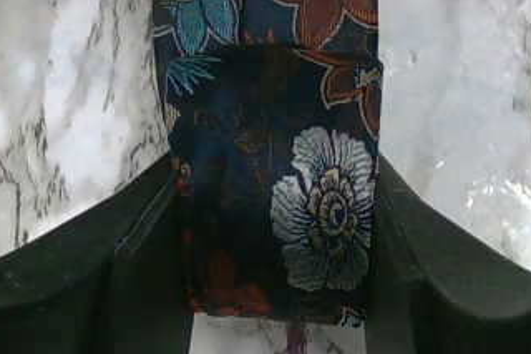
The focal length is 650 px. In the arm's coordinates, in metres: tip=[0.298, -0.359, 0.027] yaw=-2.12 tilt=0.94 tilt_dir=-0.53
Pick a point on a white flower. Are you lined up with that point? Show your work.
White flower: at (324, 208)
Spot straight below the gripper: (277, 166)
Error right in the picture ~ 0.011 m
Error up in the picture ~ -0.005 m
Picture right, in the arm's axes = (cos(yaw), sin(yaw)) = (cos(-2.12), sin(-2.12)) = (-0.522, -0.853)
Picture up, in the arm's axes = (-sin(yaw), cos(yaw)) = (0.853, -0.522)
Move = error right * picture right + error up * picture up = 0.011 * (-0.522, -0.853) + (-0.005) * (0.853, -0.522) = (-0.010, -0.007) m
Goal = tip + move = (0.298, -0.359) + (-0.010, -0.007) = (0.288, -0.366) m
Distance to move = sqrt((-0.010)**2 + (-0.007)**2) = 0.012 m
Lined up (within 0.02 m)? 0.012 < 0.02, so yes
